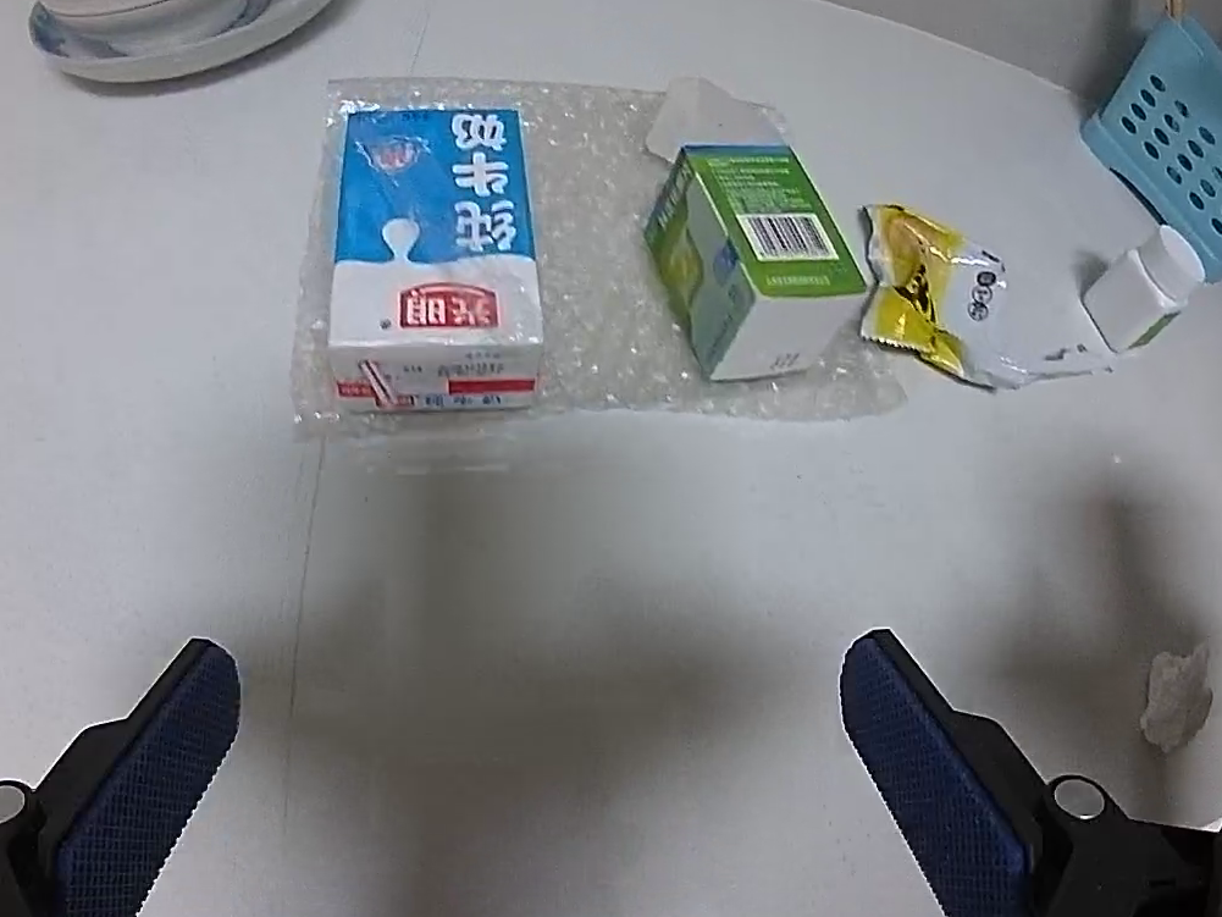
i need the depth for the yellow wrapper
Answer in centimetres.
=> 30.3 cm.
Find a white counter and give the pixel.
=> (54, 437)
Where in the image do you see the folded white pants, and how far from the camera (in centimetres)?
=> Can't see any folded white pants.
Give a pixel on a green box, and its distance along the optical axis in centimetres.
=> (757, 259), 23.1 cm
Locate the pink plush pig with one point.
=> Pink plush pig not found.
